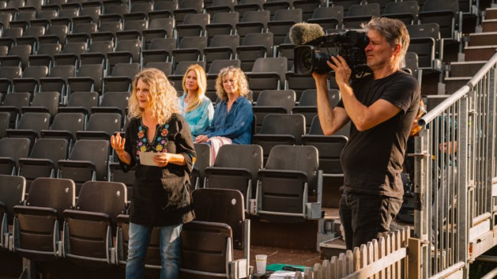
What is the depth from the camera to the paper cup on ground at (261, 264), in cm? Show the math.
Edge pixels: (261, 254), (261, 274)
Physical span across the line of sight: about 11.0 cm
Span in the image = 274 - 254 = 20 px
Focal length: about 550 px
Depth = focal length * physical span / span in the image = 550 * 11.0 / 20 = 302.5 cm
